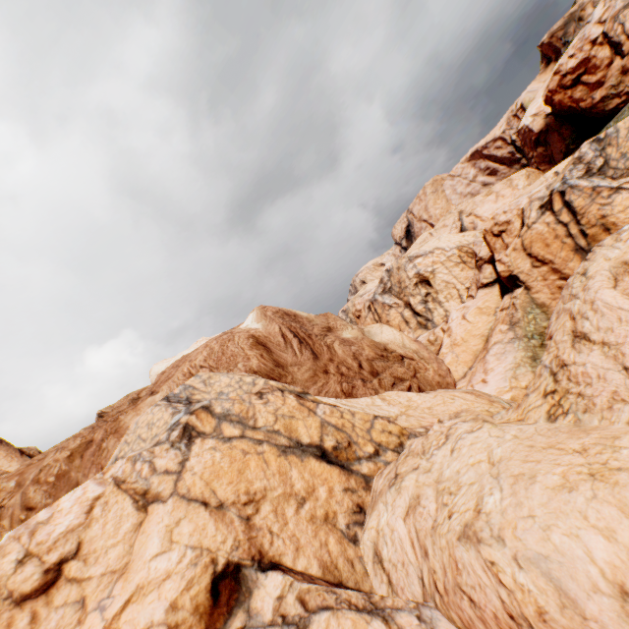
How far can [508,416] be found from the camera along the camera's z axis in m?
6.71

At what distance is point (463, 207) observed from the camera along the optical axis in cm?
5459

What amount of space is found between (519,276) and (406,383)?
11.6 meters

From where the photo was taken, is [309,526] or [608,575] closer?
[608,575]

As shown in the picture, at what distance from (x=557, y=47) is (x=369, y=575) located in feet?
296

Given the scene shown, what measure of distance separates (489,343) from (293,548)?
2048 centimetres

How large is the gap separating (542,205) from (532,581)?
2276 cm

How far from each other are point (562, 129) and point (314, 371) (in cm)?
6552

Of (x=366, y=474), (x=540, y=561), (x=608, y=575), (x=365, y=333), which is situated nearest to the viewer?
(x=608, y=575)

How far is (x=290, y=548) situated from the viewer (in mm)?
6176

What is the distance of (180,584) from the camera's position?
16.9 ft

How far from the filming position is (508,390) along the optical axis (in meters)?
18.1

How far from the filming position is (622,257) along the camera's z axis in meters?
5.70

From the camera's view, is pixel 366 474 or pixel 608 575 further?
pixel 366 474

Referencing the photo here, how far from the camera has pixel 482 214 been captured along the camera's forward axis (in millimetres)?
51500

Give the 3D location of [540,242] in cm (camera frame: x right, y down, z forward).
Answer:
(1442, -462, 2011)

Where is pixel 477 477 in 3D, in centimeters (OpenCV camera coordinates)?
(279, 279, 539)

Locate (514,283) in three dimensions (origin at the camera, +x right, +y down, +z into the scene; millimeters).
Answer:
(14120, -2186, 22203)

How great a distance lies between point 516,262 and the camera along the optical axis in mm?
21719

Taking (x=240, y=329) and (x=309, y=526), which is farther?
(x=240, y=329)

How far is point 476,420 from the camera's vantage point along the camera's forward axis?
6.59m

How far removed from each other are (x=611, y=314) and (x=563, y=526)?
3.79 metres

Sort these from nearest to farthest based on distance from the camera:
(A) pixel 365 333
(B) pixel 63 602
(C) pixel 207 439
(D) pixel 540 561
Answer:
(D) pixel 540 561 → (B) pixel 63 602 → (C) pixel 207 439 → (A) pixel 365 333
